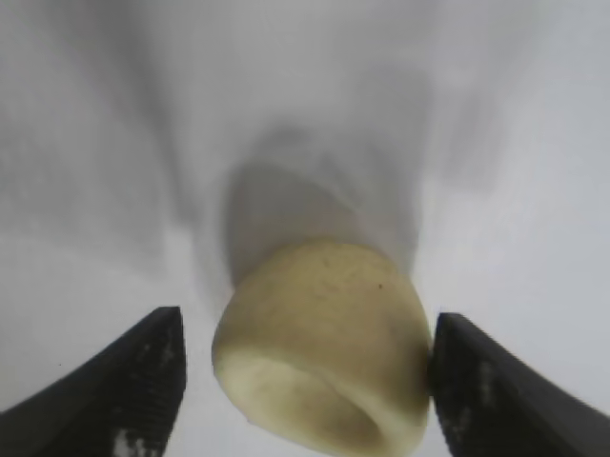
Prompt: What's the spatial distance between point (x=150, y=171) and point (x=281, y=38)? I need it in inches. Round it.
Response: 2

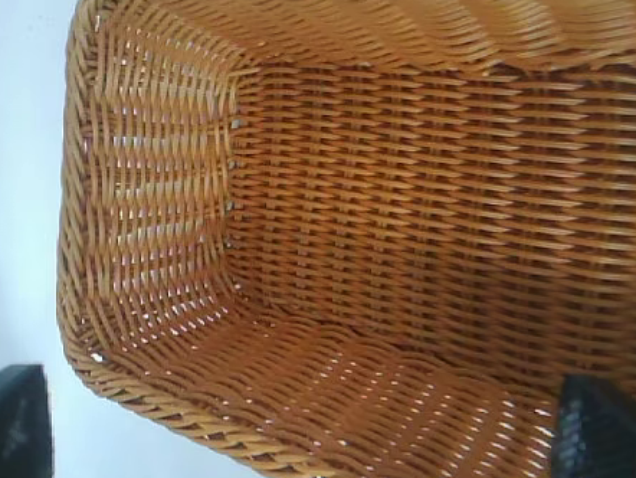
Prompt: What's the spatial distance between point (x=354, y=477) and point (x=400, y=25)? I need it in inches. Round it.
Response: 6

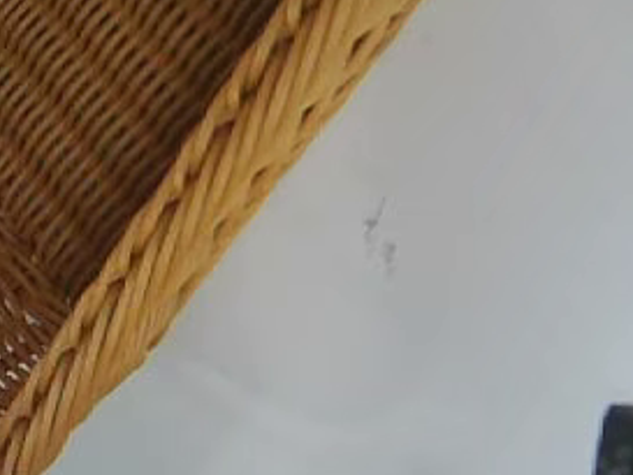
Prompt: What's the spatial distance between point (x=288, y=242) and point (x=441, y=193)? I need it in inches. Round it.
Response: 2

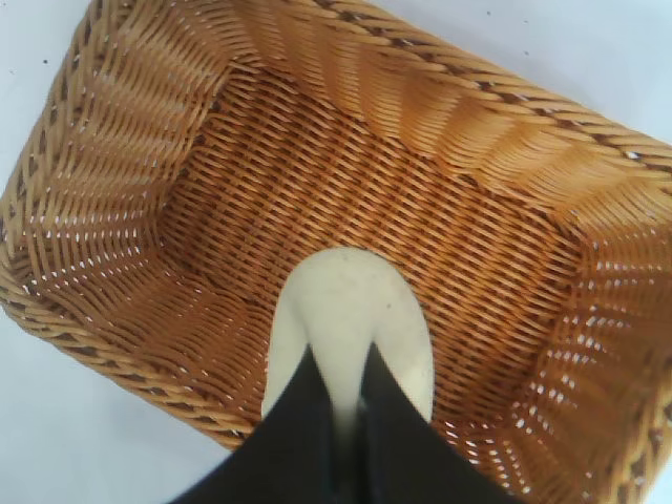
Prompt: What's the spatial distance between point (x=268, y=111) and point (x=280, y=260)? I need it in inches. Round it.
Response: 3

